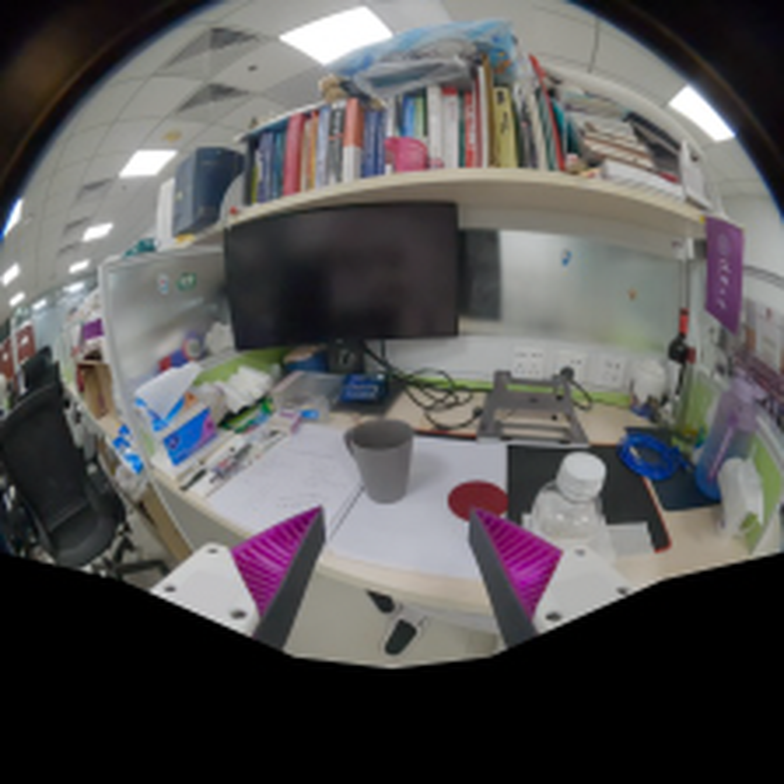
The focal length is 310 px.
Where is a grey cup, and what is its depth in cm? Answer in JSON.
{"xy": [379, 460], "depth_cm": 36.8}
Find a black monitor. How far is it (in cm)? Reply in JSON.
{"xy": [344, 271], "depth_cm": 63.7}
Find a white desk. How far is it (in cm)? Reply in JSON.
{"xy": [404, 526], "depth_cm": 37.3}
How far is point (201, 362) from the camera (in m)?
0.614
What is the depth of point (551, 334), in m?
0.678
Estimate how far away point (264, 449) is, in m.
0.548
